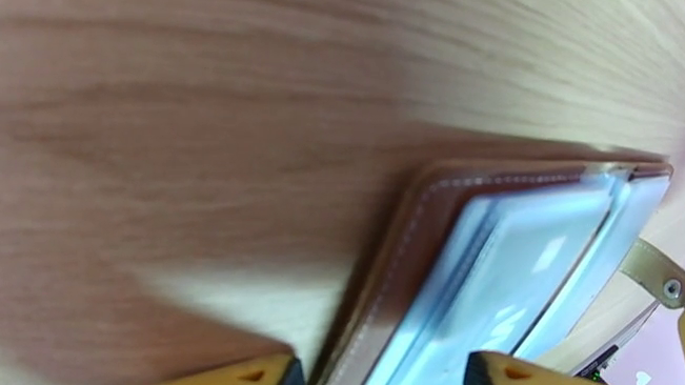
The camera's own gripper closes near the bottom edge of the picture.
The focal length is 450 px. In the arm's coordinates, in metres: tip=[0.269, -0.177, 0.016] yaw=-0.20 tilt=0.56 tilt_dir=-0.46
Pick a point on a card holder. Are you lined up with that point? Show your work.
Card holder: at (476, 285)
Going straight down, the gripper lands at: (378, 360)
Error right in the picture ≈ 0.022 m
Error up in the picture ≈ 0.018 m
Picture right, in the arm's axes = (cos(yaw), sin(yaw)) = (cos(-0.20), sin(-0.20)) = (0.980, -0.199)
Picture up, in the arm's axes = (-sin(yaw), cos(yaw)) = (0.199, 0.980)
Move = error right * picture right + error up * picture up = 0.022 * (0.980, -0.199) + 0.018 * (0.199, 0.980) = (0.025, 0.013) m
Goal = tip + move = (0.269, -0.177) + (0.025, 0.013) = (0.294, -0.164) m
Distance to move = sqrt(0.025^2 + 0.013^2) = 0.028 m
Lined up (within 0.02 m)? 0.028 >= 0.02, so no
